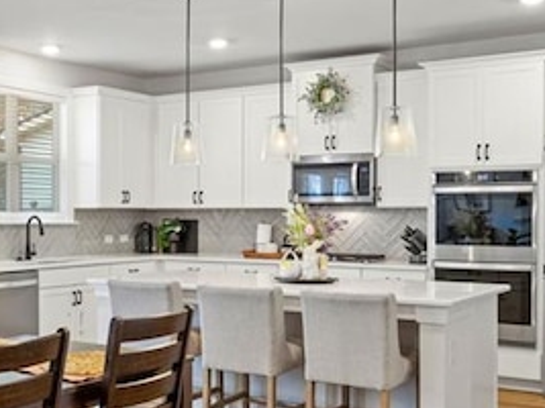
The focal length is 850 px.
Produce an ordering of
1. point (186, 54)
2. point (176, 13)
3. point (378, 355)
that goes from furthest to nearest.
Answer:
point (186, 54) → point (176, 13) → point (378, 355)

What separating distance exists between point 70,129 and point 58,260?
1.29 meters

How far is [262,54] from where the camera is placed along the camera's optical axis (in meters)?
7.28

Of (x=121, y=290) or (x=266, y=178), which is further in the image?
(x=266, y=178)

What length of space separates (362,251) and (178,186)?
5.92 feet

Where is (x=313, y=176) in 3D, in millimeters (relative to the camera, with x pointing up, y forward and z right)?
(228, 7237, 324)

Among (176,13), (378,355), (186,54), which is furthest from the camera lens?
(186,54)

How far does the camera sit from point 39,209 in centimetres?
709

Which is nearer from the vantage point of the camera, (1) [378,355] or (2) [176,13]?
(1) [378,355]

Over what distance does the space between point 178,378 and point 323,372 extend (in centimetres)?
128

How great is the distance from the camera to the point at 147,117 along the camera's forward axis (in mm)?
7915

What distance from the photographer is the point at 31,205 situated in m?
7.00

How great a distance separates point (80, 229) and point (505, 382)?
12.3 ft

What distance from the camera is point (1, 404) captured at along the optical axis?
6.89 feet

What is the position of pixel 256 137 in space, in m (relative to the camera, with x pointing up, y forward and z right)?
(0.58, 7.52, -0.16)

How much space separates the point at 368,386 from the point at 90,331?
337cm

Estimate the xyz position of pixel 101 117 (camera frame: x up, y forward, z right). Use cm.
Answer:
(76, 730, -149)

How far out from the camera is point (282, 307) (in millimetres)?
4284

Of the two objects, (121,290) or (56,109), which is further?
(56,109)

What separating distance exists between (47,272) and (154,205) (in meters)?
1.91

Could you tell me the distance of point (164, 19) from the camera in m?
5.85

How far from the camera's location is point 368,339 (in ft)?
12.9

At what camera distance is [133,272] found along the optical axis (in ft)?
24.0
